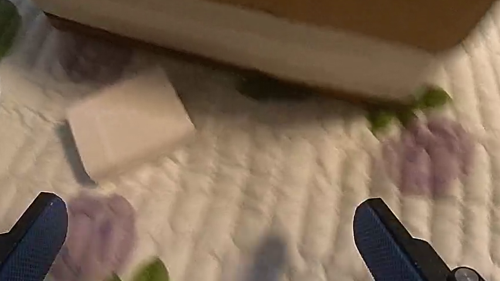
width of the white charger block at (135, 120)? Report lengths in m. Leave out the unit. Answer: 0.052
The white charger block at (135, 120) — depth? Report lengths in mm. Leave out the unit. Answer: 159
